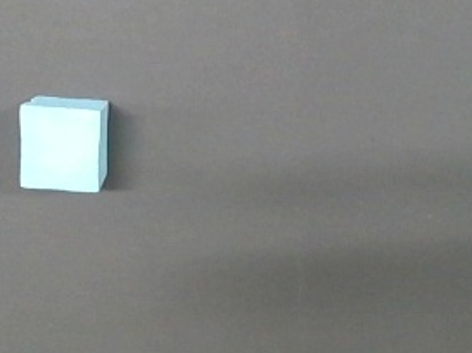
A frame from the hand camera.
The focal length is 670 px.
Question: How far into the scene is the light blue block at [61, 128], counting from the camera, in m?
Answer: 0.477

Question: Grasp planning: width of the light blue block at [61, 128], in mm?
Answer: 60

